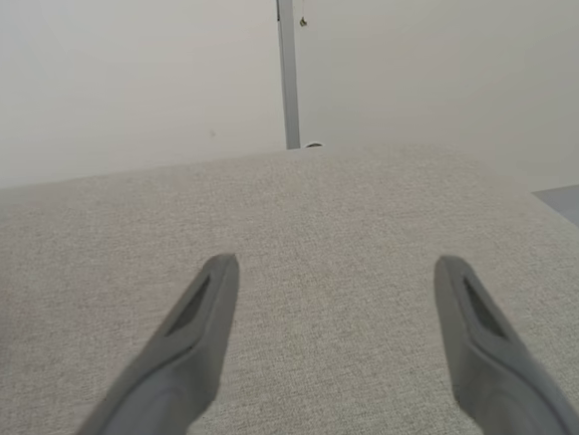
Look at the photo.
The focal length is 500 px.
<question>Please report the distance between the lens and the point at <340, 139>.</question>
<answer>The camera is separated from the point at <340, 139> by 75.7 cm.</answer>
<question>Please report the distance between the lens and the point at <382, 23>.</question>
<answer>The camera is separated from the point at <382, 23> by 68.0 cm.</answer>
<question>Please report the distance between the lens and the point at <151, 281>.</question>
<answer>The camera is separated from the point at <151, 281> by 30.6 cm.</answer>
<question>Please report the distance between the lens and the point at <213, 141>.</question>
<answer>The camera is separated from the point at <213, 141> by 67.0 cm.</answer>
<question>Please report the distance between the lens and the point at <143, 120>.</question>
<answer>The camera is separated from the point at <143, 120> by 63.4 cm.</answer>
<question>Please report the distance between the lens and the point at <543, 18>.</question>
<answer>The camera is separated from the point at <543, 18> by 72.3 cm.</answer>
